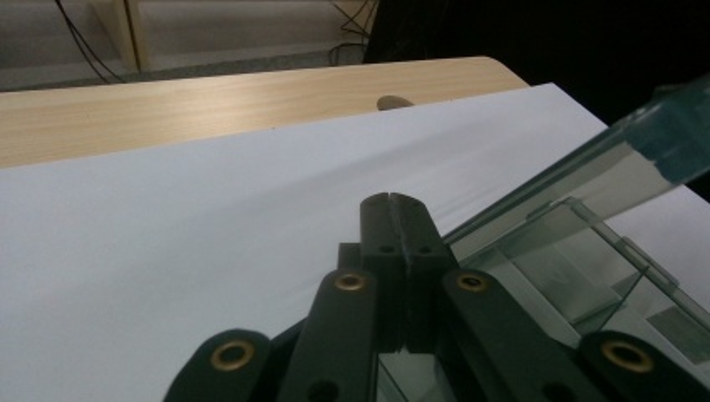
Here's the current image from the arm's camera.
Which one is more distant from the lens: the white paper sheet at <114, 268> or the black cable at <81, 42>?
black cable
